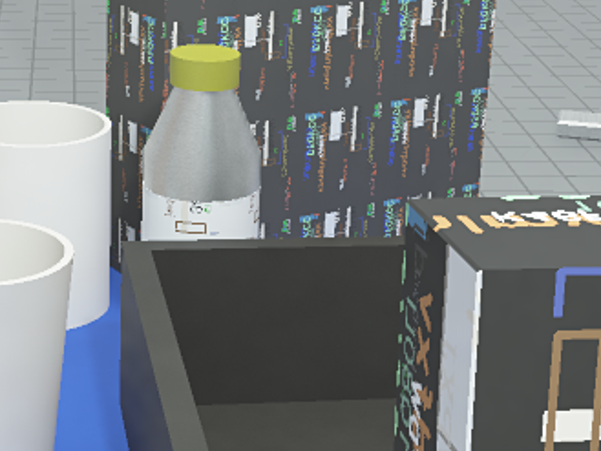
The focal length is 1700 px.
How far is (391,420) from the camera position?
0.725 m

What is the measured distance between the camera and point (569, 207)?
0.398 m

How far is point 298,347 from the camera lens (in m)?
0.729

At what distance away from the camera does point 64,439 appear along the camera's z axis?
700mm
